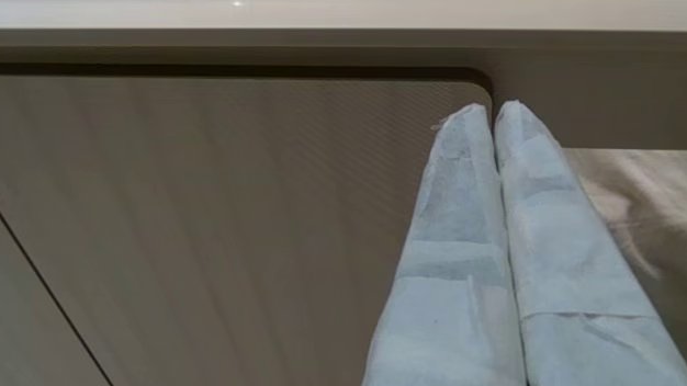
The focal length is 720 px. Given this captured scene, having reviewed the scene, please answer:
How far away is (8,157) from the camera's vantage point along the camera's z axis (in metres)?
0.581

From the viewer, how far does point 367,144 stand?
512 mm

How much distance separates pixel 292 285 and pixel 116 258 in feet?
0.508

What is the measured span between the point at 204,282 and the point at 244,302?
4.1 centimetres

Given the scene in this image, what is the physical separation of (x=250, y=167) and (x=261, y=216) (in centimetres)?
5.4

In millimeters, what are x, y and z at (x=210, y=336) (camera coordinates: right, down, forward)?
(-127, 140, 727)

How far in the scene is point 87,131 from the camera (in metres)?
0.544

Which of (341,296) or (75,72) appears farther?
(341,296)

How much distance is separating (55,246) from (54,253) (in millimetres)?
12

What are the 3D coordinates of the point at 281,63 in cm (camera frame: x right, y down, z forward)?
(-4.0, -8.8, 49.2)

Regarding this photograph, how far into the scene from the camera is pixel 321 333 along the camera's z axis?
69.6 centimetres

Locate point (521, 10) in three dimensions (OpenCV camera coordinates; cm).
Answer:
(11.5, -11.8, 44.7)

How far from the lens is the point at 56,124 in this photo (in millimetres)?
546

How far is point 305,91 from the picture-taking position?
486 mm

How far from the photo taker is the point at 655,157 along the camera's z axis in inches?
29.09

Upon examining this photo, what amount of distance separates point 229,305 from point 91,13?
0.298m

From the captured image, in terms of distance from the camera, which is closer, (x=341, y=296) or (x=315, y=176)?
(x=315, y=176)

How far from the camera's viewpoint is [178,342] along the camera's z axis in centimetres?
74.6

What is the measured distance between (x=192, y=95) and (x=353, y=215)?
0.505ft

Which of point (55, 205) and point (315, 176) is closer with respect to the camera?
point (315, 176)

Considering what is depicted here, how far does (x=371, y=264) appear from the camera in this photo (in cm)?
61.0
